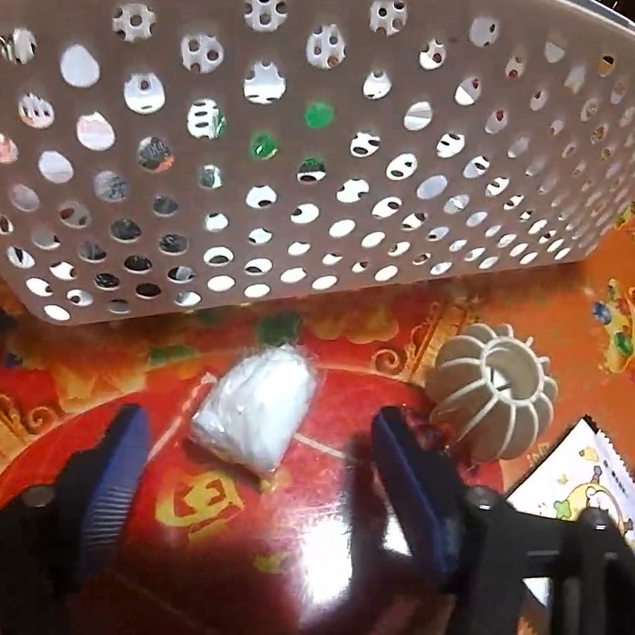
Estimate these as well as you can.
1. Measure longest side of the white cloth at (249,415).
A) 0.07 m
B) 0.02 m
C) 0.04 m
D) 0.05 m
C)
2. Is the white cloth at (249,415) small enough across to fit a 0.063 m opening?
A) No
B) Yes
B)
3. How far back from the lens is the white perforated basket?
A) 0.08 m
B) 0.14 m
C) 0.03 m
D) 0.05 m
A)
